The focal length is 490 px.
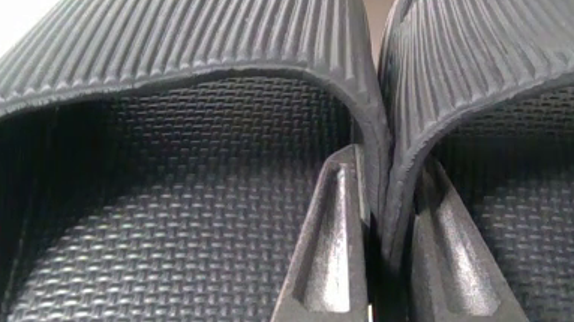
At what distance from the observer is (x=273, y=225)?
12.2 cm

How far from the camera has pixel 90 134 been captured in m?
0.15

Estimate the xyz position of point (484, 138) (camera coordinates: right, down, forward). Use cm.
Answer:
(5.8, -0.7, 14.0)

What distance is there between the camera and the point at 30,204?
12.8 centimetres

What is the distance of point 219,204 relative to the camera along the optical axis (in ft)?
0.43

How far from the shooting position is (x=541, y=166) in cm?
13.4

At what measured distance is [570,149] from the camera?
13.5cm

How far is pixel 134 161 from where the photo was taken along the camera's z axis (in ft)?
0.48

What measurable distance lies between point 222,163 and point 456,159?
0.222 feet

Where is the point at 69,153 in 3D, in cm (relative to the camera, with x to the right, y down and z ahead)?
(-6.1, -0.2, 14.7)

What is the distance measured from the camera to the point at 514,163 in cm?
13.5

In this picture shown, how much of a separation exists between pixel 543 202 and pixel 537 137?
0.02 metres

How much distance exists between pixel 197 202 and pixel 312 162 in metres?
0.03

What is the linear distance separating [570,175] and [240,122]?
9.8 centimetres
